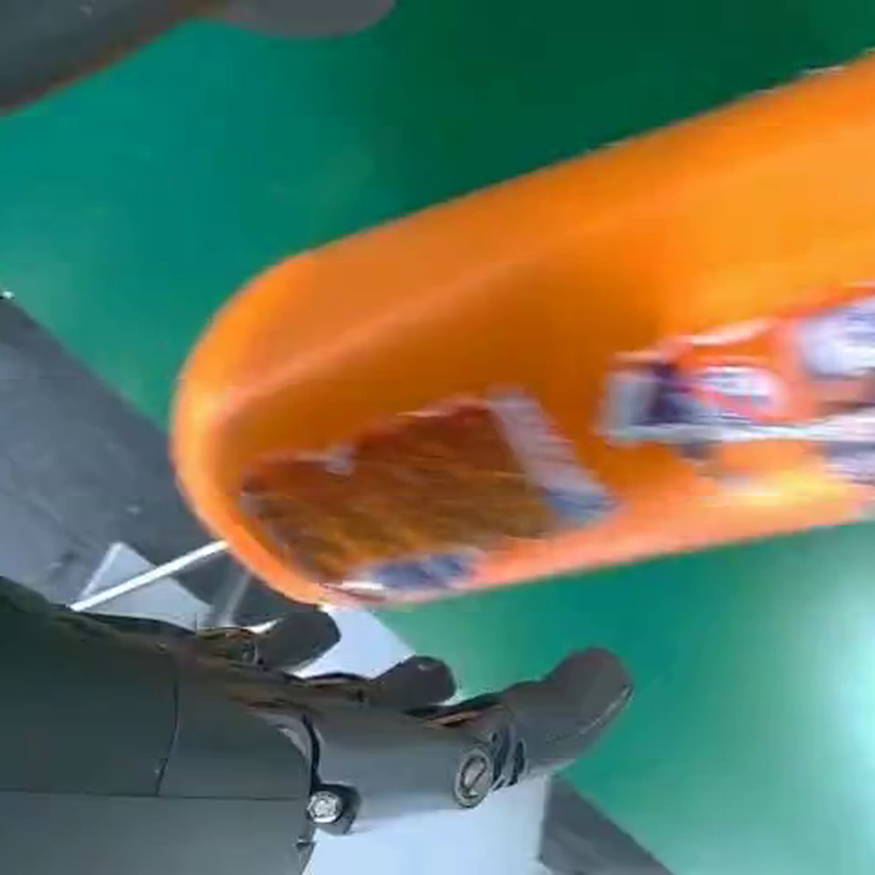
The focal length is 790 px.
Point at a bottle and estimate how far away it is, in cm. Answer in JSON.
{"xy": [691, 381], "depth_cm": 12.8}
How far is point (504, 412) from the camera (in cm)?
14.4
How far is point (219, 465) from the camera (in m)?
0.176
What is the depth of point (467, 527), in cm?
16.6
